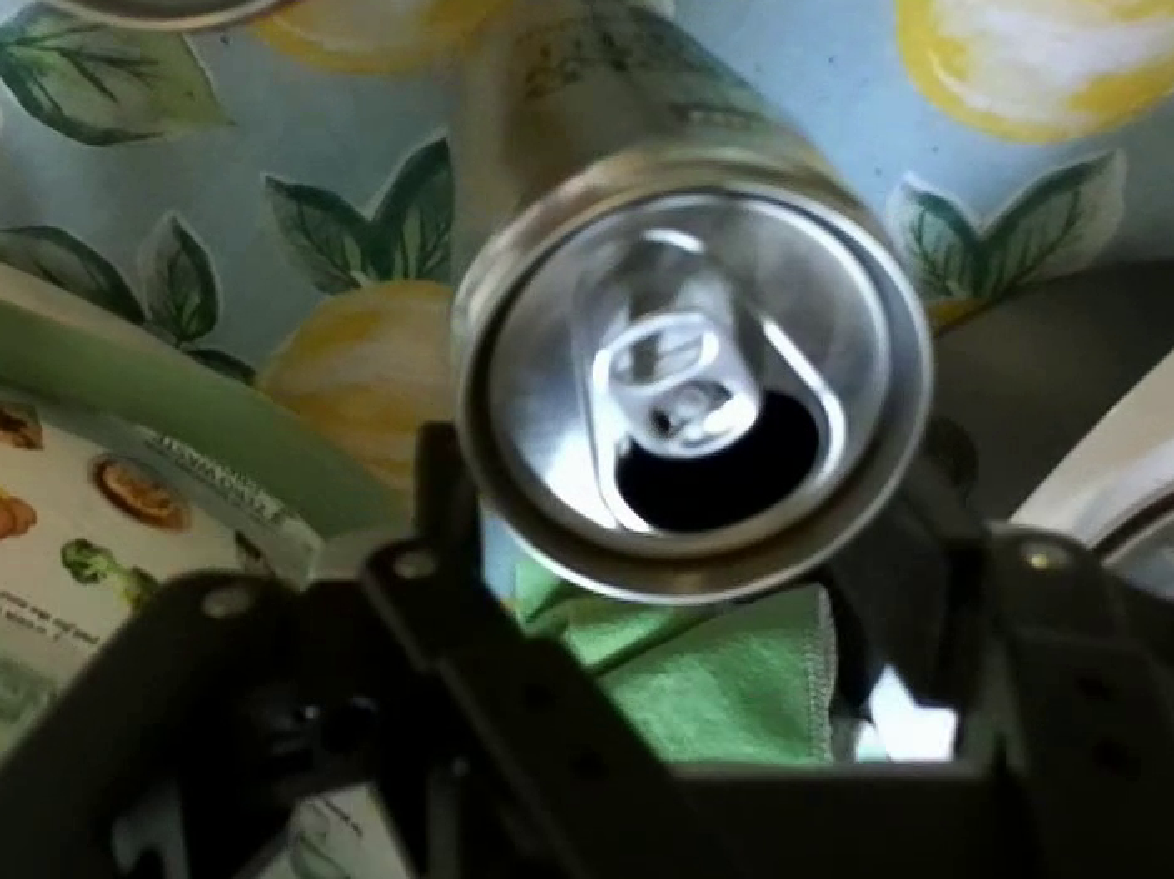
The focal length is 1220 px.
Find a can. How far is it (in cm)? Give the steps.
Pixel: (695, 365)
Opposite edges: (458, 296), (914, 292)
Size in pixels = sqrt((914 - 458)**2 + (296 - 292)**2) = 456 px
True size ~ 5.1 cm
Distance from the camera = focal length * true size / size in pixels = 1220 * 5.1 / 456 = 13.6 cm
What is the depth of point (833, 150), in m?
0.303
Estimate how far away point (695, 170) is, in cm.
13.5
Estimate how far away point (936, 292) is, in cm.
31.8
